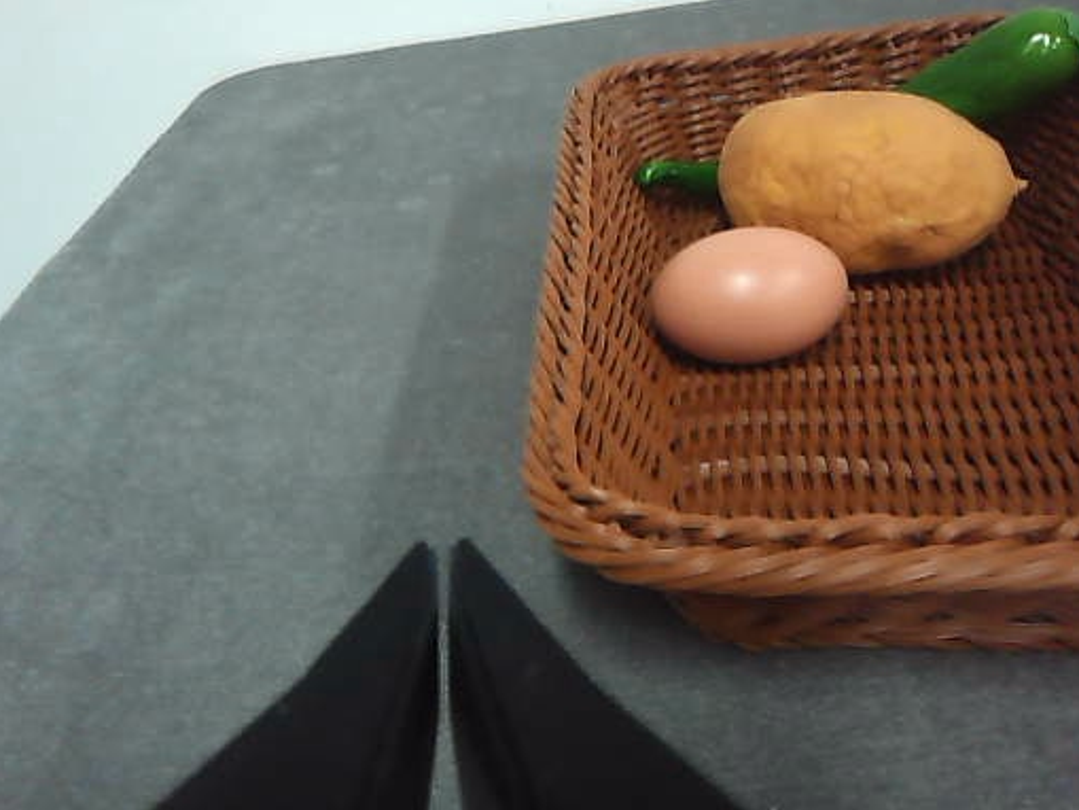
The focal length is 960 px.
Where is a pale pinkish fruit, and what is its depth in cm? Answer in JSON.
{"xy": [747, 293], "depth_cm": 29.2}
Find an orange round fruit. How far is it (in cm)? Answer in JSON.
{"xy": [868, 179], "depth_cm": 30.7}
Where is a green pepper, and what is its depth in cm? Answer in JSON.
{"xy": [1001, 64], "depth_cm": 34.4}
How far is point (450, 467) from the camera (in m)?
0.32
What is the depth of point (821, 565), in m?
0.19
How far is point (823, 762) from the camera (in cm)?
21.3
